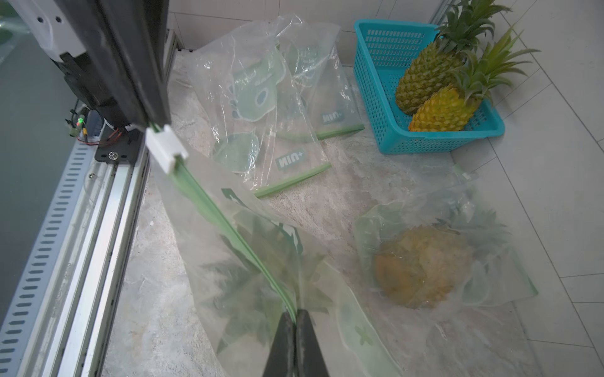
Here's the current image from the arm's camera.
tool tip to the green zip strip at 267,190 along axis: 33.9 centimeters
the green zip strip at 267,190 lateral side: left
